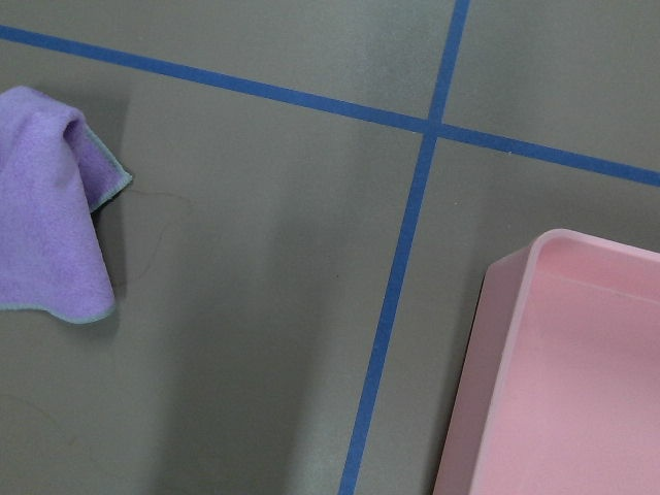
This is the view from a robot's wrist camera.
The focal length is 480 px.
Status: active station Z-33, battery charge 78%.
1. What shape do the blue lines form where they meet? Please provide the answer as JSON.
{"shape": "cross"}
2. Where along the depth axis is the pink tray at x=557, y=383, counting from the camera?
around 0.317 metres
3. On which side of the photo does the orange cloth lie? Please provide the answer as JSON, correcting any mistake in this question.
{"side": "left", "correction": "The cloth is purple, not orange."}
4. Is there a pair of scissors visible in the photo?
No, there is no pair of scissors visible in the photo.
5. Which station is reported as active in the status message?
Station Z-33.
